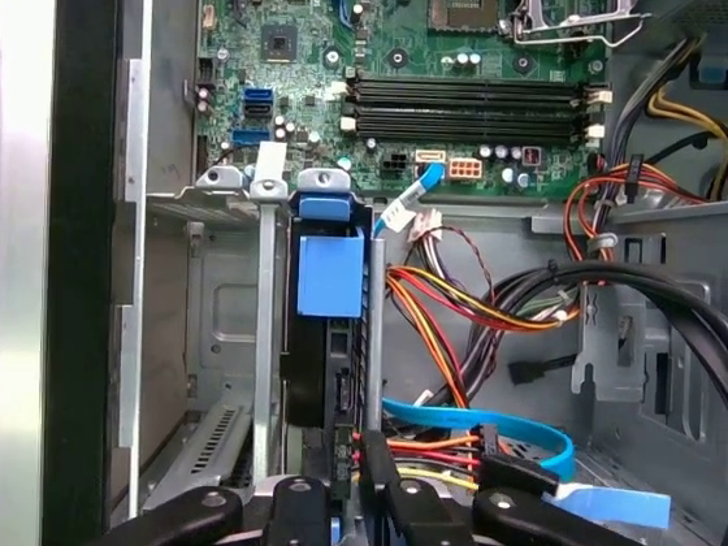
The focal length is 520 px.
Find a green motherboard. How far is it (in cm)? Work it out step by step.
Pixel: (388, 31)
Opposite edges: (199, 66), (605, 66)
Size in the image = 605 − 199 = 406 px
Actual size ≈ 24.0 cm
Distance = focal length × actual size / size in the image = 520 × 24.0 / 406 = 30.7 cm
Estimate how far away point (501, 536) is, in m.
0.094
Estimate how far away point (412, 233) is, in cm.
30.9
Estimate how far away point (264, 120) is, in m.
0.307
